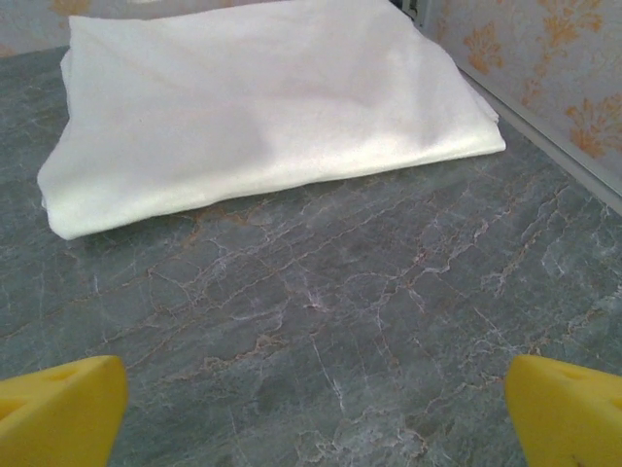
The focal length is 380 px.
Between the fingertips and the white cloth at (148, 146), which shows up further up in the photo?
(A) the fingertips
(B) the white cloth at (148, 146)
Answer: B
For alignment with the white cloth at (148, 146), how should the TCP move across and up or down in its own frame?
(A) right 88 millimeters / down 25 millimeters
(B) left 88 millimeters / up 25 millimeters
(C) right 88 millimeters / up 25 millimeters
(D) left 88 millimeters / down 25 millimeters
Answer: B
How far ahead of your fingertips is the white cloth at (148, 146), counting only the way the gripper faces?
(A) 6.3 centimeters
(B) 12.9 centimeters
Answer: B
